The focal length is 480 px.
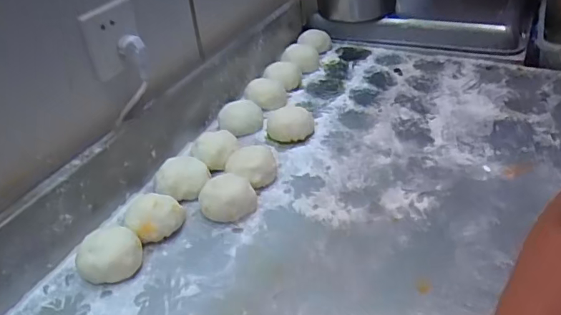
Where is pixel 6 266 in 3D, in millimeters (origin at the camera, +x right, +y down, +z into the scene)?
(-296, 118, 522)

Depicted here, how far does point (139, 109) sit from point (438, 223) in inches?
16.57

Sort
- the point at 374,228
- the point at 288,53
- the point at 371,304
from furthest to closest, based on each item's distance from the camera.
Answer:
the point at 288,53 → the point at 374,228 → the point at 371,304

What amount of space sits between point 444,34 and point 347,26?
7.47 inches

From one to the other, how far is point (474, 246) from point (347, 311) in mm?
180

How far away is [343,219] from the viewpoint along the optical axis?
0.615 metres

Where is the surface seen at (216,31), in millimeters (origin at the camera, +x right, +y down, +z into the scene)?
(-159, -314, 1196)

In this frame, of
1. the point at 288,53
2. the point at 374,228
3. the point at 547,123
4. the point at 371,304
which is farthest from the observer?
the point at 288,53

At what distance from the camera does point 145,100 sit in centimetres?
66.5

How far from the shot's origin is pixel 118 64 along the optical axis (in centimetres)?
63.7

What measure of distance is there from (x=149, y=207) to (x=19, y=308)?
17.8cm

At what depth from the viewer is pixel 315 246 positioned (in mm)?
586

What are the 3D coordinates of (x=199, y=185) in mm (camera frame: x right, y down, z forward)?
(-112, 39, 667)

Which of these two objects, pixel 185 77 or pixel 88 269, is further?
pixel 185 77

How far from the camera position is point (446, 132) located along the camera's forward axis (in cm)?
74.1

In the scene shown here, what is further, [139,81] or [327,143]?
[327,143]

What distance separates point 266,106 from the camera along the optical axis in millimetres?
813

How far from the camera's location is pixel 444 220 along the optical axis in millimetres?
598

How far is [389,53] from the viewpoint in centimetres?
96.9

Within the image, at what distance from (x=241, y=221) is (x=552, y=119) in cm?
51.3

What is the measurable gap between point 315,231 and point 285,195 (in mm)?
78

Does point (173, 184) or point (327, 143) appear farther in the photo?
point (327, 143)

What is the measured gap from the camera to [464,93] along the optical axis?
83.1 centimetres
